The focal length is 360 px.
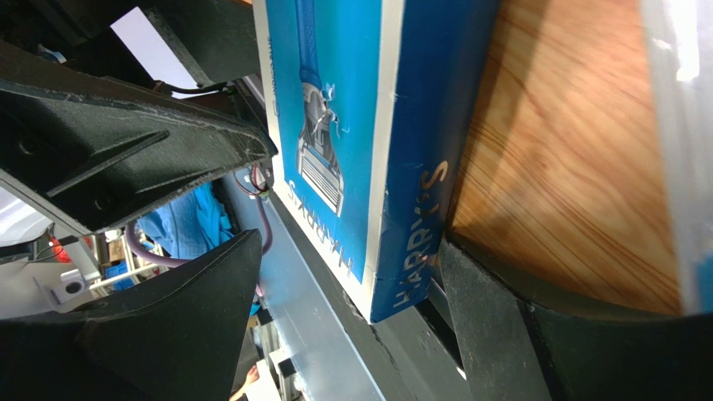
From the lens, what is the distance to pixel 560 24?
0.087m

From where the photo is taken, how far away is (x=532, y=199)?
0.110 meters

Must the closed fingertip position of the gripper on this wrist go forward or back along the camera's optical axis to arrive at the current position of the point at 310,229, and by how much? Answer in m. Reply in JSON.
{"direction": "forward", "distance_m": 0.049}

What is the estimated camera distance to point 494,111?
0.112 metres

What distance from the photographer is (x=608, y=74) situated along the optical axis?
0.265ft

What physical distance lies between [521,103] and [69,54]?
0.192 metres

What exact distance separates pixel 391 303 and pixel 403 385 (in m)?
0.102

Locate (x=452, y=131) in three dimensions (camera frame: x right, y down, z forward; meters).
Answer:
(0.032, -0.021, 0.113)

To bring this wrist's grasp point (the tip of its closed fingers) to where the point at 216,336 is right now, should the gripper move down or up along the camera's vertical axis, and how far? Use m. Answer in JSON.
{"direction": "down", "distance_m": 0.022}

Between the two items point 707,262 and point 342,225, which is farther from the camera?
point 342,225

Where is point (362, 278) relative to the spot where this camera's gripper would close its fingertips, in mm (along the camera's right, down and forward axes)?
(5, 17, 7)

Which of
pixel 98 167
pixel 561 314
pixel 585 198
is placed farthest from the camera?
pixel 98 167

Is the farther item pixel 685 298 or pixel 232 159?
pixel 232 159

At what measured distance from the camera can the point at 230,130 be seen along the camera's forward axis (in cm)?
12.7

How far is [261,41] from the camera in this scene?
0.172 m

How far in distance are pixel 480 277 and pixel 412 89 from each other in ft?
0.189

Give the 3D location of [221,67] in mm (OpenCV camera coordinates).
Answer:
(-76, -77, 208)

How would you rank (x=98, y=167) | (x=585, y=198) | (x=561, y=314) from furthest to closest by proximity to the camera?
1. (x=98, y=167)
2. (x=585, y=198)
3. (x=561, y=314)

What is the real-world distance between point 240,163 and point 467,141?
0.085 meters

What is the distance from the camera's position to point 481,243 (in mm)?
136

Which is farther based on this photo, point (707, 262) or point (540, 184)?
point (540, 184)

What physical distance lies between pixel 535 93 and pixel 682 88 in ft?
0.110

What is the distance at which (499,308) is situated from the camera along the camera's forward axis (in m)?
0.091

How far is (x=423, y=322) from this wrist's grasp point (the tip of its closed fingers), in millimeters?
74

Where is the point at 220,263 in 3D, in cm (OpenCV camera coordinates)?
(-4.0, 1.9, 10.9)

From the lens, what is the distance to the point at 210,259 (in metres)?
0.113

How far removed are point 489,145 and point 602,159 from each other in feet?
0.115
